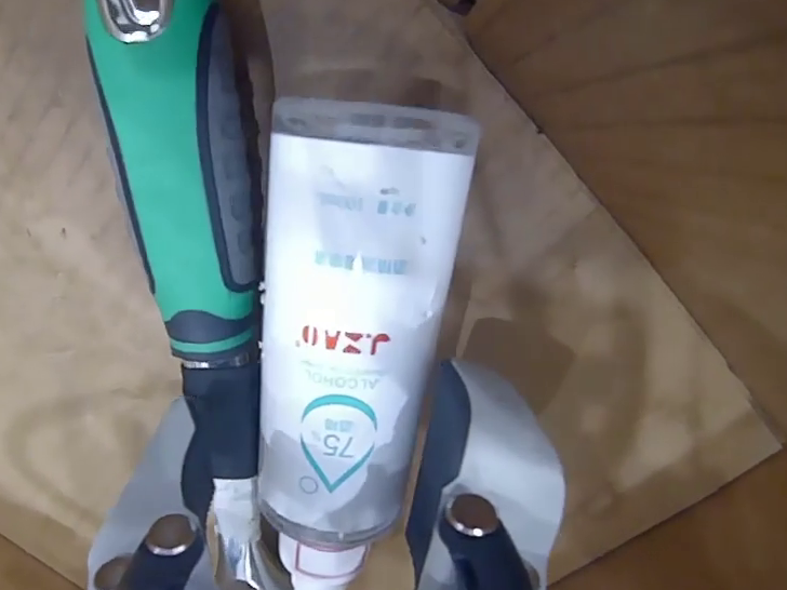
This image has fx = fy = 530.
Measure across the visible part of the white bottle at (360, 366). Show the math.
Real size ≈ 3.7 cm
Edges: (262, 356), (427, 373)
Size in the image = √((427 - 262)² + (373 - 356)²) = 166 px
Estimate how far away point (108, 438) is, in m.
0.17
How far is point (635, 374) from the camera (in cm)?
14.6
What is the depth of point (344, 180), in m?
0.10
